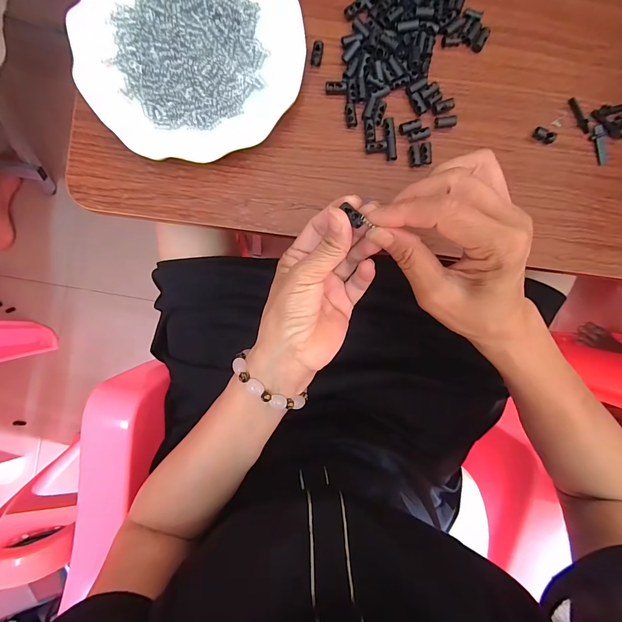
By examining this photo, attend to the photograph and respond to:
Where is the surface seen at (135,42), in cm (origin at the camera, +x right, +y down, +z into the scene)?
(-14.8, -22.6, 28.9)

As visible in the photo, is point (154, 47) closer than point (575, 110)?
Yes

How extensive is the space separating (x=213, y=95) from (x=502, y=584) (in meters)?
0.419

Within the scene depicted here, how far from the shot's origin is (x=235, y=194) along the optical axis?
308mm

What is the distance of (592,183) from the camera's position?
32.5 centimetres

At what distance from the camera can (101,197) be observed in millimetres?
303

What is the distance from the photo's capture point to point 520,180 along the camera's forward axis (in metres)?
0.320

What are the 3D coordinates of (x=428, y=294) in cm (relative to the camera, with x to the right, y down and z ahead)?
(7.5, -1.0, 22.0)

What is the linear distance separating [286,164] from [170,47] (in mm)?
134

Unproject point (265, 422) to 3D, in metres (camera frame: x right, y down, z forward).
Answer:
(-0.036, 0.088, 0.271)

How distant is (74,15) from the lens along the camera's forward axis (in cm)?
27.5

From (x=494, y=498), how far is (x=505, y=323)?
0.282m

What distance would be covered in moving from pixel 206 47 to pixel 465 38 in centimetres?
23.3

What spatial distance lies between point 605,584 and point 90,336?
3.083 feet

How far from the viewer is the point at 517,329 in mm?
234

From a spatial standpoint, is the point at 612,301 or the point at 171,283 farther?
the point at 612,301

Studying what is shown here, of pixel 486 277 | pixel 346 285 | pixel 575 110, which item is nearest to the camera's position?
pixel 486 277

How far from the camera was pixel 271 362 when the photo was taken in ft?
0.809

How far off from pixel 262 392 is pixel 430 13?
0.354 meters

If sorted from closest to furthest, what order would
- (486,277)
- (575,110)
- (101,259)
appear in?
(486,277)
(575,110)
(101,259)

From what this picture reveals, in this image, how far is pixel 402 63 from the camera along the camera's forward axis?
305mm

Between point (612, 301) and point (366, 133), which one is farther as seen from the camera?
point (612, 301)

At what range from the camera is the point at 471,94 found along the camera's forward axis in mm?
319
